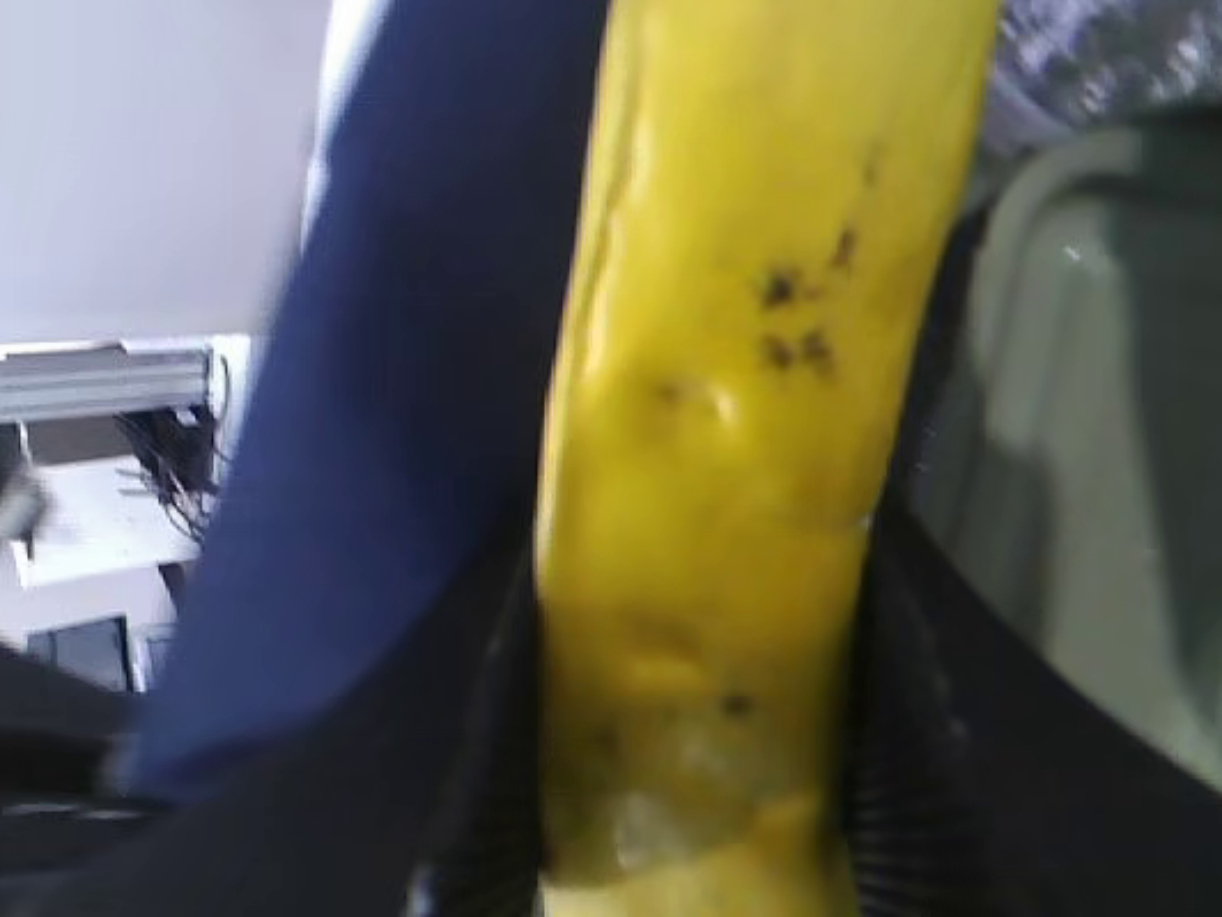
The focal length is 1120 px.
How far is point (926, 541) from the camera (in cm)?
10.4
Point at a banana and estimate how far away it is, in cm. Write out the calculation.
Pixel: (805, 10)
Opposite edges: (564, 332), (904, 386)
Apparent size = sqrt((904 - 564)^2 + (386 - 332)^2) = 344 px
Physical size: about 2.8 cm
Distance = focal length * physical size / apparent size = 1120 * 2.8 / 344 = 9.1 cm
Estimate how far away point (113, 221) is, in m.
0.91
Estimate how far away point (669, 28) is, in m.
0.09
